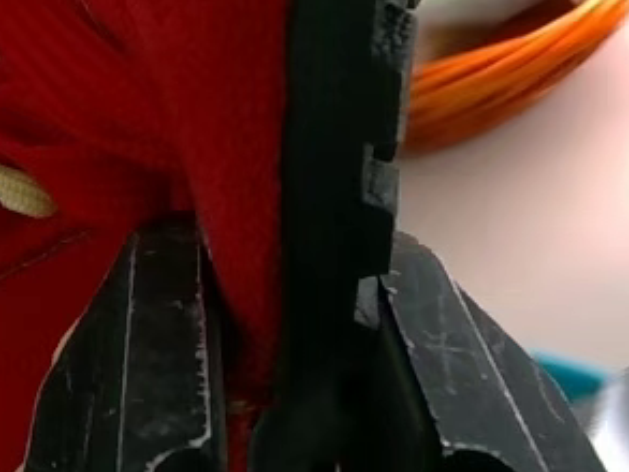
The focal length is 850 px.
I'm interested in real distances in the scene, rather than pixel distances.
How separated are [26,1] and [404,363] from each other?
0.07m

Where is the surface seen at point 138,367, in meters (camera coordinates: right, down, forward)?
(-0.014, 0.010, 0.065)

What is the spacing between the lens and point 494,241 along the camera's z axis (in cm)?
41.1

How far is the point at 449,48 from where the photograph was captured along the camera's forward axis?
43.3 cm

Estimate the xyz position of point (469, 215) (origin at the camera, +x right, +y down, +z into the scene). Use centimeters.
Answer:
(7.4, -1.0, 42.8)

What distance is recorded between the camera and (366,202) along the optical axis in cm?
7.1

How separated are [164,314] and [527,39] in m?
0.35

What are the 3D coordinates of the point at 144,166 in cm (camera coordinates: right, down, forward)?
(-2.0, -0.8, 10.1)

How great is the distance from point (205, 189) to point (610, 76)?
0.43 meters

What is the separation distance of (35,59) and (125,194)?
0.02m

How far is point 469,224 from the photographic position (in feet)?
1.39

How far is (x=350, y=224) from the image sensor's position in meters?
0.07

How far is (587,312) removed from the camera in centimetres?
36.6

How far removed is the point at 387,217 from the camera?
0.238 ft

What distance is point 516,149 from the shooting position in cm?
44.9

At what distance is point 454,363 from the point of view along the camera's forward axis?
0.231 feet

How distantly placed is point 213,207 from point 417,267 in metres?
0.02
